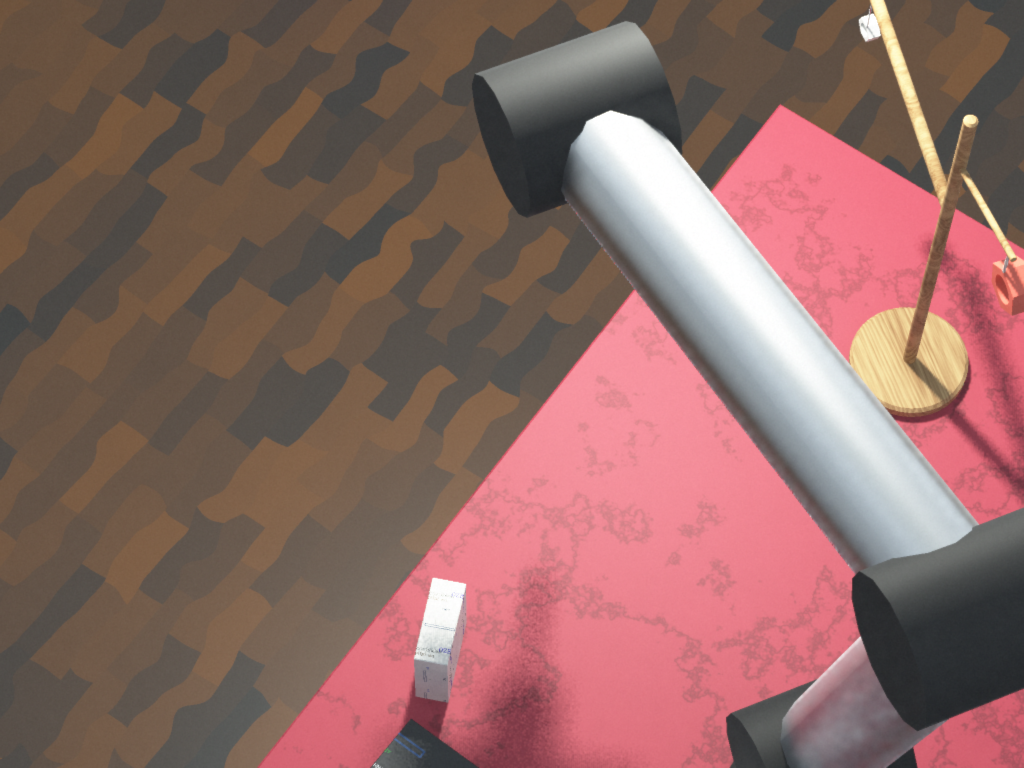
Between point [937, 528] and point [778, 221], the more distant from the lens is point [778, 221].
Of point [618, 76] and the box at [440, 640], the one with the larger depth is the box at [440, 640].
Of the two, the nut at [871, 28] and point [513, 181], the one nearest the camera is point [513, 181].
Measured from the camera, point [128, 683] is 3.4 m away.
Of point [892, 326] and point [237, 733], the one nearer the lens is point [892, 326].
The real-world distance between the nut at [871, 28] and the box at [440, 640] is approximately 0.6 m.
